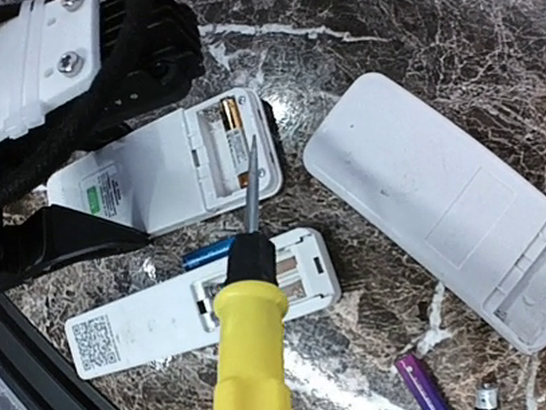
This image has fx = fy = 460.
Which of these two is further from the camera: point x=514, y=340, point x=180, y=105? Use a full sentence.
Looking at point x=514, y=340 and point x=180, y=105, the one further back is point x=180, y=105.
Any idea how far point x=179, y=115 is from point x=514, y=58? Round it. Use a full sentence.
Point x=179, y=115 and point x=514, y=58 are 16 centimetres apart.
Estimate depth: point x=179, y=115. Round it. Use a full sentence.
Along the camera's viewing axis, point x=179, y=115 is 22 centimetres out.
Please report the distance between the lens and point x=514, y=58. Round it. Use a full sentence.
From the lens, point x=514, y=58 is about 18 centimetres away.
